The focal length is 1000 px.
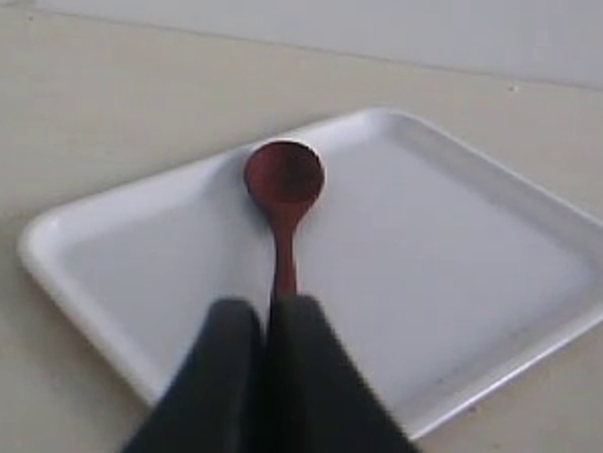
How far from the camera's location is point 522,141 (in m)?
0.62

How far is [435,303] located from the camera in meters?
0.47

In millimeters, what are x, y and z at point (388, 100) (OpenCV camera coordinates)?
(57, -81, 643)

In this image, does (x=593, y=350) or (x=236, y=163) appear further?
(x=236, y=163)

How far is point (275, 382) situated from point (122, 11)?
24.49 inches

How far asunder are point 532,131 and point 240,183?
0.21m

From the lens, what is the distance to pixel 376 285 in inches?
18.81

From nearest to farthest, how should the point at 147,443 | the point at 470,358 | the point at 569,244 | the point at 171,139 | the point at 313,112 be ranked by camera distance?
the point at 147,443, the point at 470,358, the point at 569,244, the point at 171,139, the point at 313,112

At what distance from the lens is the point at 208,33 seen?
2.265 ft

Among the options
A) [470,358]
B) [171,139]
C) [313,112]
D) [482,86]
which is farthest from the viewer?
[482,86]

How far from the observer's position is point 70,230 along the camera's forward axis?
472 mm

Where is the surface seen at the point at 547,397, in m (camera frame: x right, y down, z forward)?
(0.102, 0.070, 0.433)

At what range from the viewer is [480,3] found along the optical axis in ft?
2.17

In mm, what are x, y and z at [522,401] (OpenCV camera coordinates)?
(91, 71, 429)

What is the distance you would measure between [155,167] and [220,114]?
75 millimetres

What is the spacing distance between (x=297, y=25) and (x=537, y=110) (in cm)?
17.1

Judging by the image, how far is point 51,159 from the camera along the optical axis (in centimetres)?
53.1

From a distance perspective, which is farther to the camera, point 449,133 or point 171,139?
point 449,133

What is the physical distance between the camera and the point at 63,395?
1.295 ft

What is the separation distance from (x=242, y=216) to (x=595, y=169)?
0.748 ft

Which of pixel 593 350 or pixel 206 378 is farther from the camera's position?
pixel 593 350

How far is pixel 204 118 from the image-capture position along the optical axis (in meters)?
0.59

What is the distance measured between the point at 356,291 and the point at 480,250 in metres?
0.08
